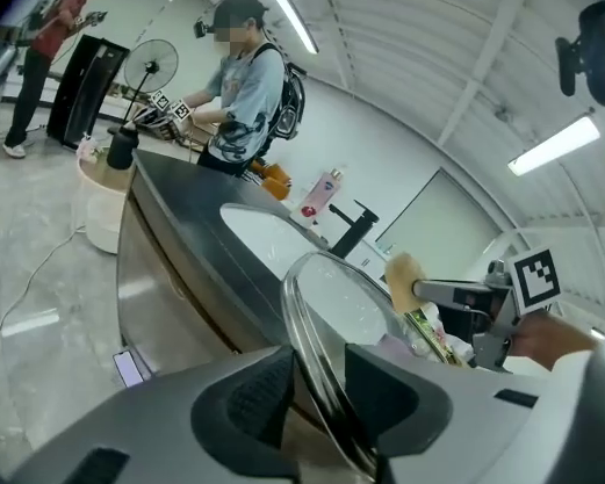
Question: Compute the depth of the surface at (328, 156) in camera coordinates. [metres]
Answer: Approximately 2.994 m

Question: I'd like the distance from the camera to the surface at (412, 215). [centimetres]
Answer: Approximately 257.7 cm

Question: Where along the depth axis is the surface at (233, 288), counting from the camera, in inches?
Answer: Approximately 7.0 in

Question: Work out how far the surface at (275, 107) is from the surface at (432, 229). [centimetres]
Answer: Approximately 285.2 cm

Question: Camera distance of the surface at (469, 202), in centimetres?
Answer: Approximately 219.9 cm

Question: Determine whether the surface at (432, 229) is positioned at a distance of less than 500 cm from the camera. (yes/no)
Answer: Yes

